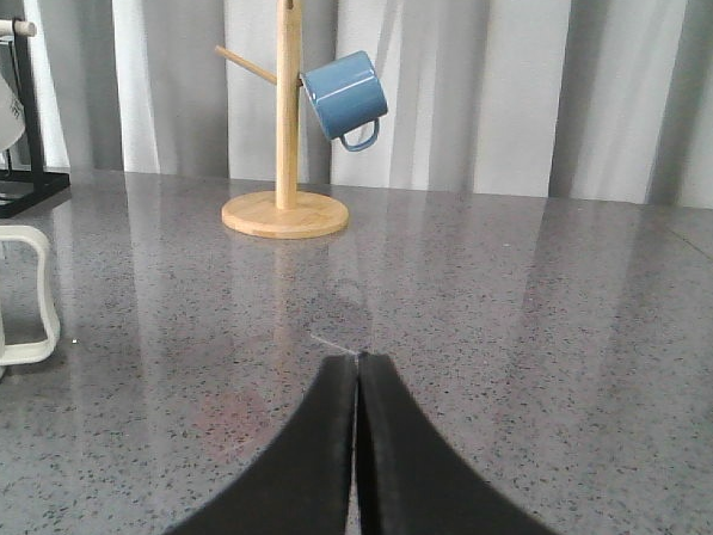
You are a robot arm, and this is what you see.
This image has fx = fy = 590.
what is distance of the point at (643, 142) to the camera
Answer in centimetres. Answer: roughly 70.8 cm
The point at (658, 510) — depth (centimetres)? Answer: roughly 26.4 cm
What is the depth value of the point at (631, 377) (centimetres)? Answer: roughly 36.7 cm
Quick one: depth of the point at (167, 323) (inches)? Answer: roughly 15.5 in
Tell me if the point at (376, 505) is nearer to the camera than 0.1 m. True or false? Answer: true
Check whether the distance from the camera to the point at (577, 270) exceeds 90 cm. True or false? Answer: false
